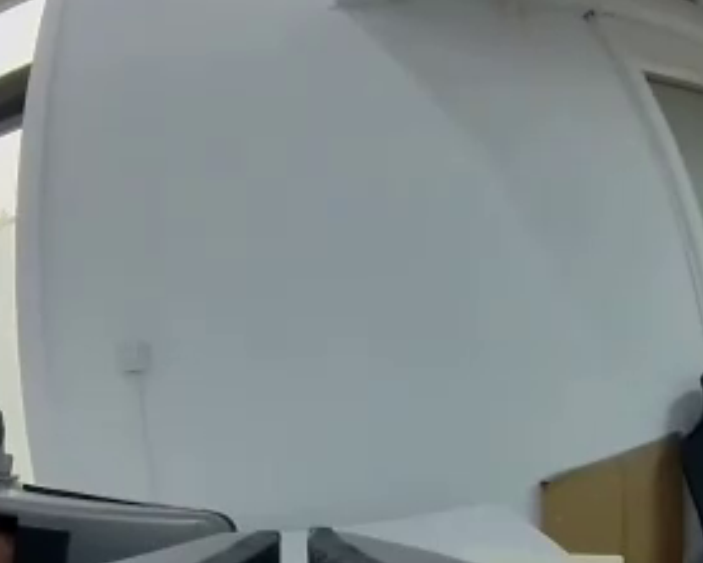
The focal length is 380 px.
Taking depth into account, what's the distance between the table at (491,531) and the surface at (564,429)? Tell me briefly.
approx 0.507 m
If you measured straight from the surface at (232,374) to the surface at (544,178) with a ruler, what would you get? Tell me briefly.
I get 1.123 m.
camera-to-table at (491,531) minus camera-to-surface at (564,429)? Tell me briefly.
Estimated -0.367 m.
